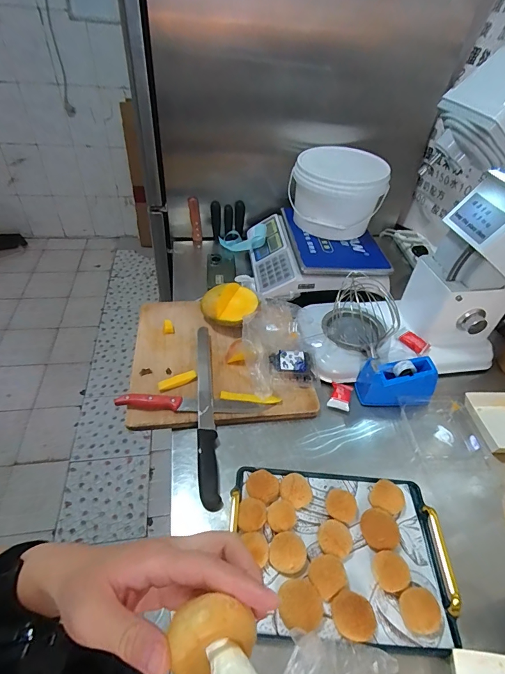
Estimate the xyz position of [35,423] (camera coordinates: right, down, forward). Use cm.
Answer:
(-86.5, 34.3, 144.7)

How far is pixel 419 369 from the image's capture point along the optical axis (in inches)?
27.42

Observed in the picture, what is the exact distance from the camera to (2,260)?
1.994 m

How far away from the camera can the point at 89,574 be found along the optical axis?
231 millimetres

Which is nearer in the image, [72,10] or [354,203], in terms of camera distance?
[354,203]

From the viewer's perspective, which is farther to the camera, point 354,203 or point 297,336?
point 354,203

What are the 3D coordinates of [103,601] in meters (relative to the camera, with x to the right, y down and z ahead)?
(-0.087, 0.153, 0.210)

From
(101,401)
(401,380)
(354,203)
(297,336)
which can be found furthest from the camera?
(101,401)

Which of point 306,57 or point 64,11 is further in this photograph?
point 64,11

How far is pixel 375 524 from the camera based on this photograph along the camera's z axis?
52.7 centimetres

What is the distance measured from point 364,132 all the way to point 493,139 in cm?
81.4

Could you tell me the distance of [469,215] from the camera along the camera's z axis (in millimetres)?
661

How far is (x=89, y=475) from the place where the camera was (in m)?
1.323

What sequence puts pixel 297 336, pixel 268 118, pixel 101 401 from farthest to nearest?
pixel 101 401
pixel 268 118
pixel 297 336

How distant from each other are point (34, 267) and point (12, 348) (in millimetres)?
592

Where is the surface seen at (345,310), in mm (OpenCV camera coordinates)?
(211, -60, 822)

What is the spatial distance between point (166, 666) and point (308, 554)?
385 millimetres

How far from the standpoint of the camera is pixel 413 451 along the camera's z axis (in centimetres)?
65.5

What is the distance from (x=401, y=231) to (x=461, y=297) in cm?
52.8

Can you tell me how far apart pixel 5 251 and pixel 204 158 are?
134.4 centimetres

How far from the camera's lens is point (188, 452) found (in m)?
0.620

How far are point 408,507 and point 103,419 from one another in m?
1.247

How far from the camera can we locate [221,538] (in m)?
0.243
